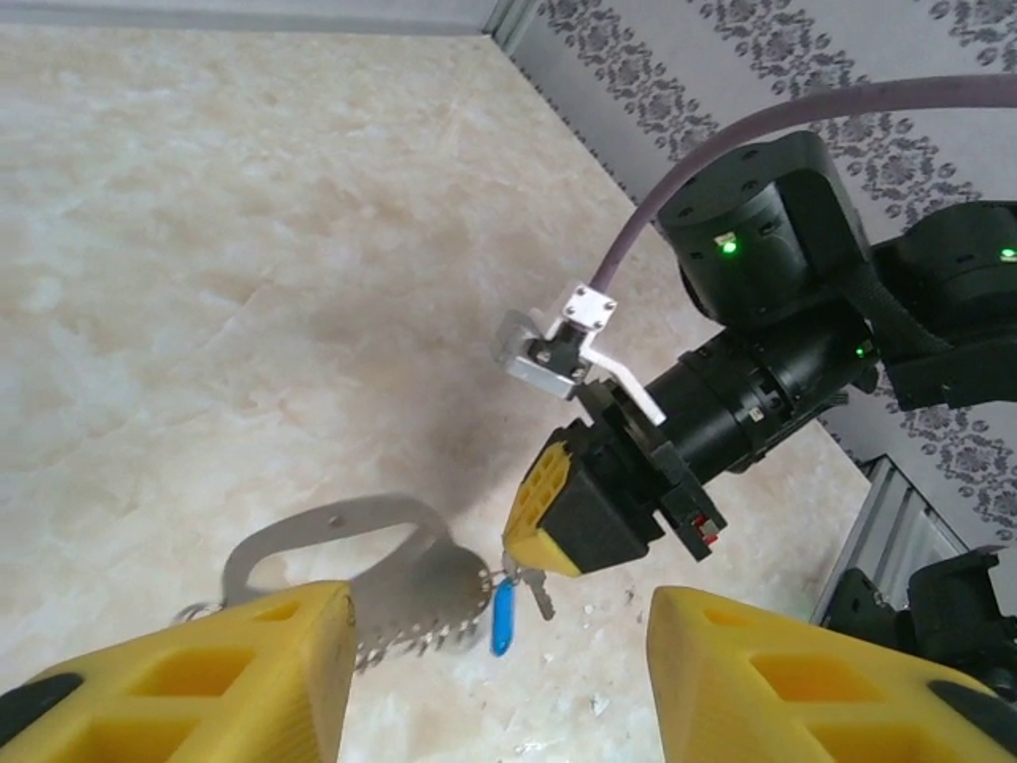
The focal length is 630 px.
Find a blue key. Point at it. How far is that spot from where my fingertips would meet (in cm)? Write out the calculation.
Where the fingertips would meet: at (503, 614), depth ≈ 9.4 cm
Blue key: at (502, 612), depth ≈ 36.5 cm
Ahead = object depth - fingertip depth = 36.5 - 9.4 = 27.1 cm
Right of the fingertips ≈ 0.2 cm
Down from the fingertips ≈ 9.8 cm
Straight-line distance = sqrt(ahead^2 + right^2 + down^2) = sqrt(27.1^2 + 0.2^2 + 9.8^2) = 28.8 cm
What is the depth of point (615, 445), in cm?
29.2
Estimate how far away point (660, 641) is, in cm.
8.9
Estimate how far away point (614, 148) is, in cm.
81.8
